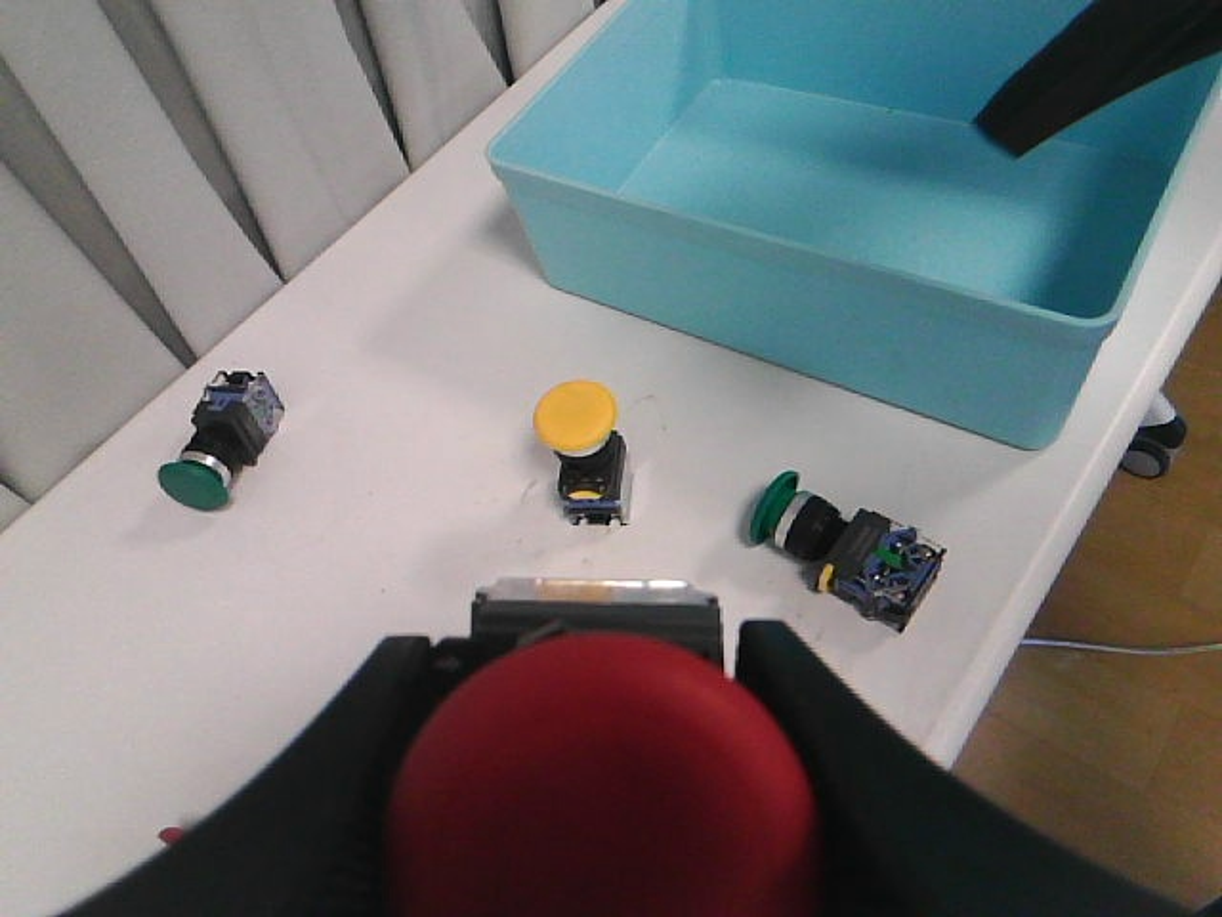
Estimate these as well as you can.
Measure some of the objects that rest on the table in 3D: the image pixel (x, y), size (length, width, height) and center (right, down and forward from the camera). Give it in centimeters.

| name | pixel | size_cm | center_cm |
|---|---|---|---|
| green push button | [776, 499] | [3.4, 0.9, 3.6] | [7.5, 2.7, 42.5] |
| green push button | [191, 484] | [2.9, 0.8, 4.1] | [-21.5, 1.7, 49.3] |

